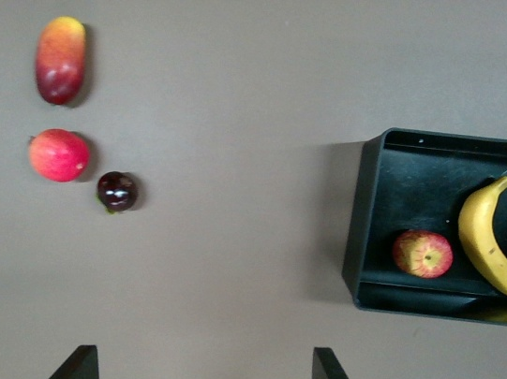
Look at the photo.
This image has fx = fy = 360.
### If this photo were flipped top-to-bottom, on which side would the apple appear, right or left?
right

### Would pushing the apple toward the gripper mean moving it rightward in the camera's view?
no

